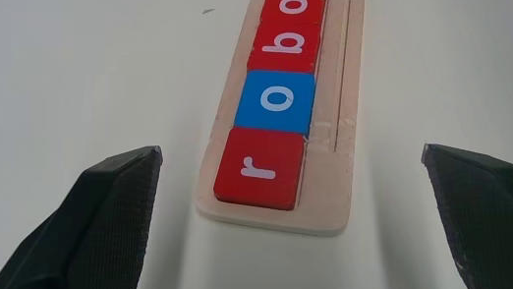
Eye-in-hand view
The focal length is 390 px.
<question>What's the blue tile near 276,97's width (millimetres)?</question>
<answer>Somewhere near 28 millimetres.</answer>
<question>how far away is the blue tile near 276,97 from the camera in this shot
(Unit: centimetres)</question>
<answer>About 15.1 centimetres from the camera.</answer>
